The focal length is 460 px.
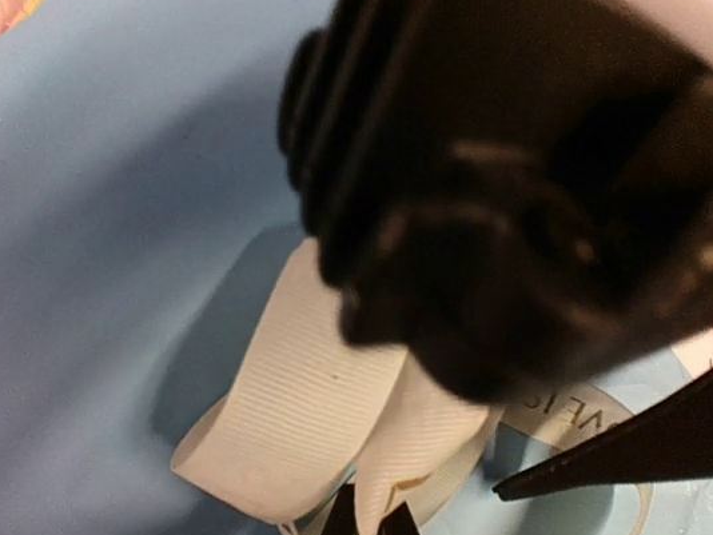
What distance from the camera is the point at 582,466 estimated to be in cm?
8.9

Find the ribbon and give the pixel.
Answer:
(306, 404)

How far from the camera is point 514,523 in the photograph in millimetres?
117

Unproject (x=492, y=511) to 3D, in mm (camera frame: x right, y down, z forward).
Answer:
(40, 72, 117)

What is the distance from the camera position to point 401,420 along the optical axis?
0.271ft

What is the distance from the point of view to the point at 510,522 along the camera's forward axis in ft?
0.382

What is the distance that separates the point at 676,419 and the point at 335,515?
0.068 m

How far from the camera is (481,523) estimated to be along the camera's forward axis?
0.376ft

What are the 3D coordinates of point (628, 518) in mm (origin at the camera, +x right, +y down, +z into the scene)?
(95, 89, 124)

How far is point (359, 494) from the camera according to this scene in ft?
0.257

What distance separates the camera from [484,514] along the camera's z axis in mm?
116

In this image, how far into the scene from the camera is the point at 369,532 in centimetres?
7.4
